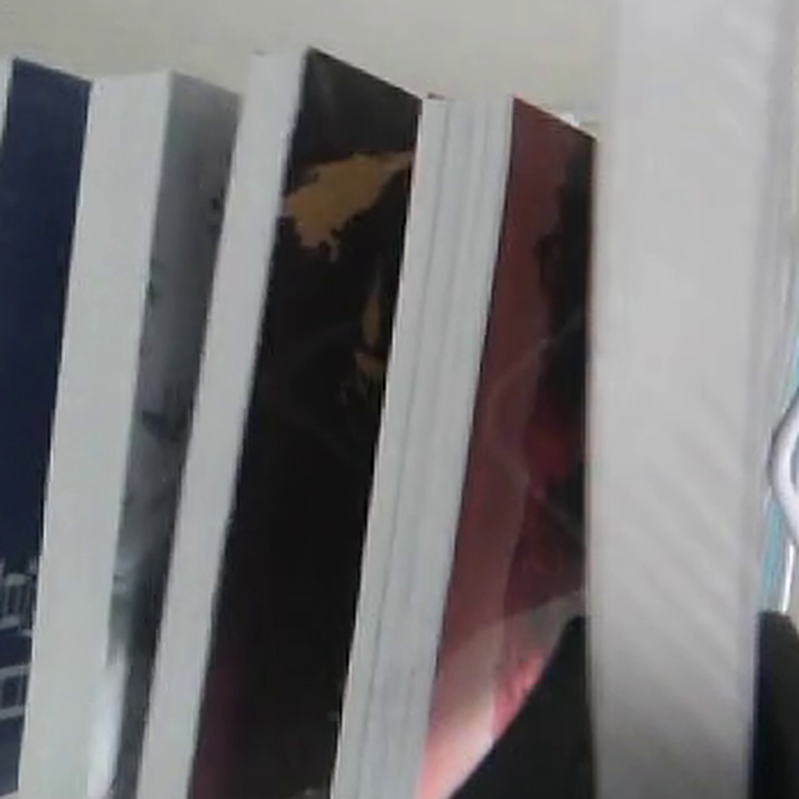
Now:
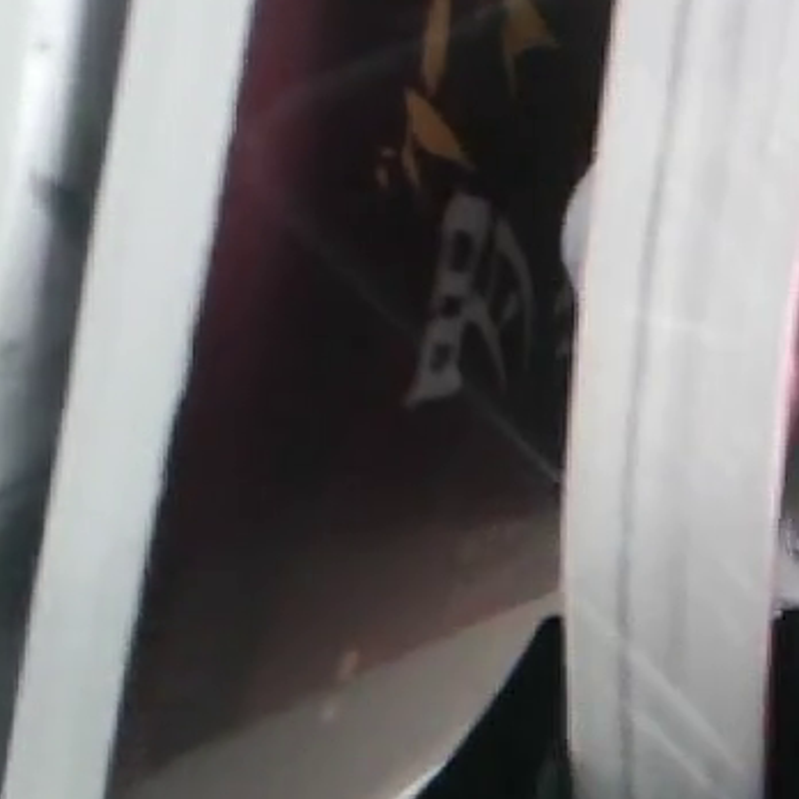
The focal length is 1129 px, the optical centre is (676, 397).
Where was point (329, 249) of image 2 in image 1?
[321, 440]
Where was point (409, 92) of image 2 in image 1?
[364, 352]
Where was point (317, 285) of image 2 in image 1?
[315, 460]
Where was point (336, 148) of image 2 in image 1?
[321, 387]
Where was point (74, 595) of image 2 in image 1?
[192, 631]
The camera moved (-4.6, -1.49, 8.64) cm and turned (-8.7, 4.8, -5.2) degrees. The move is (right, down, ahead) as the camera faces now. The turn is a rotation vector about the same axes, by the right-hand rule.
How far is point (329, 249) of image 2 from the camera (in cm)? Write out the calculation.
Same point in image 1: (321, 440)
Lens distortion: small
Corrected for the turn = (321, 440) rotated by (8.7, -4.8, 5.2) degrees = (216, 229)
Parallax in x = 216 - 329 = -113 px
Pixels from centre = 216 - 676 = -460 px
Depth = (focal length * move right - pixels from centre * move ahead) / parallax = (1129 * (-4.6) - (-460) * 8.64) / (-113) = (-5193.4 - (-3974.4)) / (-113) = -1219 / (-113) = 10.8 cm
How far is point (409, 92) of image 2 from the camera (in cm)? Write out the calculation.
Same point in image 1: (364, 352)
Lens distortion: small
Corrected for the turn = (364, 352) rotated by (8.7, -4.8, 5.2) degrees = (266, 140)
Parallax in x = 266 - 409 = -143 px
Pixels from centre = 266 - 676 = -410 px
Depth = (focal length * move right - pixels from centre * move ahead) / parallax = (1129 * (-4.6) - (-410) * 8.64) / (-143) = (-5193.4 - (-3542.4)) / (-143) = -1651 / (-143) = 11.5 cm
